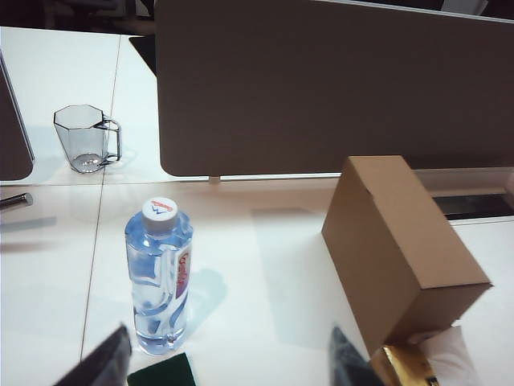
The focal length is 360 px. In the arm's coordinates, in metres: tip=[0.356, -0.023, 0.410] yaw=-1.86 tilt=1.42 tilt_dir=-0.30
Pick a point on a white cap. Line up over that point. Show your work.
White cap: at (159, 211)
Going straight down, the gripper lands: below the image
Offset right in the image ≈ -0.073 m
Offset up in the image ≈ 0.197 m
Image right, in the arm's axes = (cos(yaw), sin(yaw)) = (cos(-1.86), sin(-1.86)) = (-0.285, -0.958)
Image up, in the arm's axes = (-sin(yaw), cos(yaw)) = (0.958, -0.285)
Move = offset right · image right + offset up · image up = -0.073 · (-0.285, -0.958) + 0.197 · (0.958, -0.285) = (0.210, 0.014) m
Goal = tip + move = (0.356, -0.023) + (0.210, 0.014) = (0.566, -0.009) m
Distance to move = √(0.210² + 0.014²) = 0.210 m
Lined up before moving (within 0.02 m)? 0.210 ≥ 0.02, so no
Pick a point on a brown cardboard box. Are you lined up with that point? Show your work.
Brown cardboard box: at (411, 277)
Going straight down, the gripper lands: below the image
Offset right in the image ≈ 0.195 m
Offset up in the image ≈ 0.215 m
Image right, in the arm's axes = (cos(yaw), sin(yaw)) = (cos(-1.86), sin(-1.86)) = (-0.285, -0.958)
Image up, in the arm's axes = (-sin(yaw), cos(yaw)) = (0.958, -0.285)
Move = offset right · image right + offset up · image up = 0.195 · (-0.285, -0.958) + 0.215 · (0.958, -0.285) = (0.150, -0.248) m
Goal = tip + move = (0.356, -0.023) + (0.150, -0.248) = (0.506, -0.271) m
Distance to move = √(0.150² + (-0.248)²) = 0.290 m
Lined up (within 0.02 m)? 0.290 ≥ 0.02, so no
